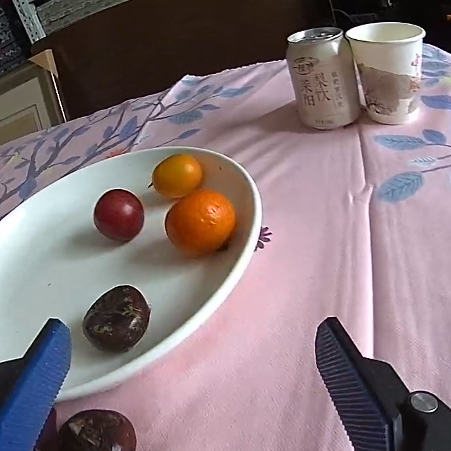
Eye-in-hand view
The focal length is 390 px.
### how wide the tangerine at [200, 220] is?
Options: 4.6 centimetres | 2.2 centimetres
4.6 centimetres

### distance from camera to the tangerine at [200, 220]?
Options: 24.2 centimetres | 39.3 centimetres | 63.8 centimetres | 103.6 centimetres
24.2 centimetres

